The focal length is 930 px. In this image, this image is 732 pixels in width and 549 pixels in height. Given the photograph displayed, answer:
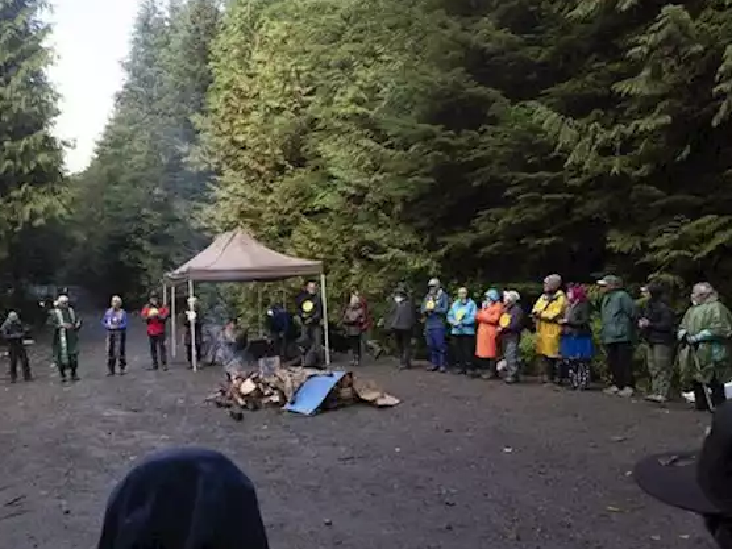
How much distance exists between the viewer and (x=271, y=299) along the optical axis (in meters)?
29.0

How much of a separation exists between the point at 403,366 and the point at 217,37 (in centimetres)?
2273

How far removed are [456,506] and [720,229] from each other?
9418mm

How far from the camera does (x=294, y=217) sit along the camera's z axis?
95.7 ft

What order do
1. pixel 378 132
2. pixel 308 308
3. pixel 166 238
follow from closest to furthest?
1. pixel 308 308
2. pixel 378 132
3. pixel 166 238

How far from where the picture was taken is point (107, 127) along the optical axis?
201 ft

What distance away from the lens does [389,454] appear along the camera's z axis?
37.6ft

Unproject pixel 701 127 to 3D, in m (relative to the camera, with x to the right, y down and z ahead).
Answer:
(5.62, -2.53, 17.75)

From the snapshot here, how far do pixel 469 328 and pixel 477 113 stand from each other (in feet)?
17.2

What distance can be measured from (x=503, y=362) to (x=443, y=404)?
11.5 feet

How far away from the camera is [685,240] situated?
1704cm

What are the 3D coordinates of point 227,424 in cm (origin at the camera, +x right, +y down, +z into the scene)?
(-207, 223, 1363)

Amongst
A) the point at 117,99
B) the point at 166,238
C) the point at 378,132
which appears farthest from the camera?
the point at 117,99

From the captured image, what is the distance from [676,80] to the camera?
1686cm

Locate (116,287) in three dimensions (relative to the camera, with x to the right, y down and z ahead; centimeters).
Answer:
(-1390, 72, 5040)

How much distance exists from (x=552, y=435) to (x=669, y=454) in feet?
34.0

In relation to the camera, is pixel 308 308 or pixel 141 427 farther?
pixel 308 308

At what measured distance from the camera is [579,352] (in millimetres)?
16829

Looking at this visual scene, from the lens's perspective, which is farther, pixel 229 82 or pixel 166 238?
pixel 166 238

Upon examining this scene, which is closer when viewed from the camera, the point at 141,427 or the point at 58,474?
the point at 58,474

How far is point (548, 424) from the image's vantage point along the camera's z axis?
43.8 feet

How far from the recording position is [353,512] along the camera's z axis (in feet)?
28.9

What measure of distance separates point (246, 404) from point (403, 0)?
38.3ft
